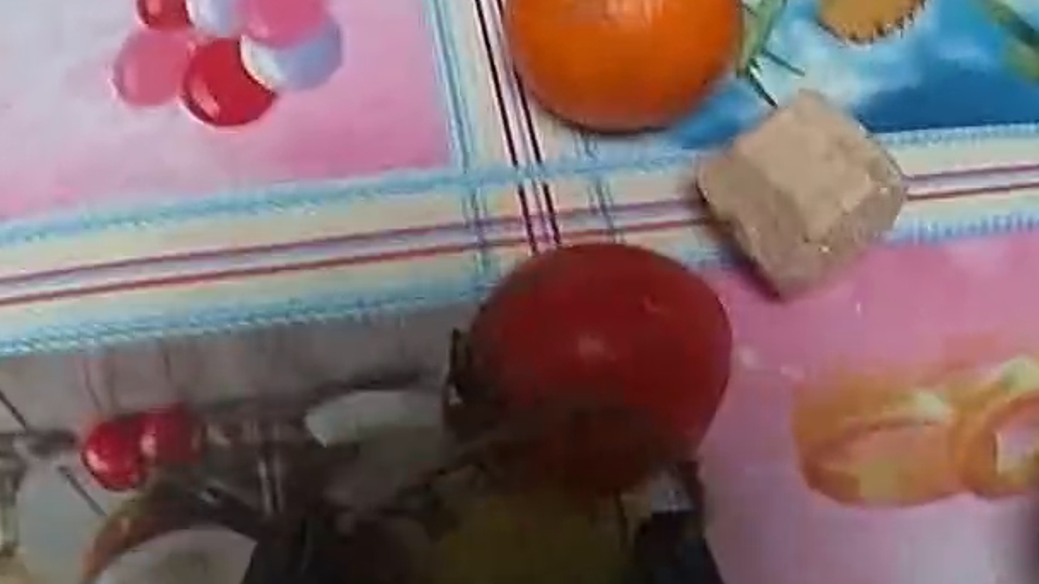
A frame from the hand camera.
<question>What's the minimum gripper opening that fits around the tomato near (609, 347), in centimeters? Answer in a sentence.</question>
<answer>The real width of the tomato near (609, 347) is roughly 2.9 cm.</answer>
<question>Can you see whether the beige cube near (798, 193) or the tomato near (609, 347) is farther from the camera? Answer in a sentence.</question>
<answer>Comparing the beige cube near (798, 193) with the tomato near (609, 347), the object at greater depth is the beige cube.</answer>
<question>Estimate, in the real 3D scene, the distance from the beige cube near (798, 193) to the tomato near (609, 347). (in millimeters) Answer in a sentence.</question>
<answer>The distance separating the beige cube near (798, 193) and the tomato near (609, 347) is roughly 42 mm.</answer>
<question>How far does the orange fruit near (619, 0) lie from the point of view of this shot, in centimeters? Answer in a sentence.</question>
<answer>Relative to the camera, the orange fruit near (619, 0) sits at a depth of 14.4 cm.</answer>
